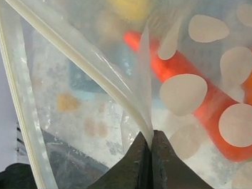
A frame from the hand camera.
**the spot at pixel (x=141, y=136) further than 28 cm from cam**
Nope

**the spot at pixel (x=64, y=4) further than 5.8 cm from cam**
Yep

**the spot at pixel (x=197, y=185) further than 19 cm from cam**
Nope

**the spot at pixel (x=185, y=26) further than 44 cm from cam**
Nope

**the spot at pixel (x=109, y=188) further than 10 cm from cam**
Nope

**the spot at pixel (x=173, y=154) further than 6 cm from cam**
Yep

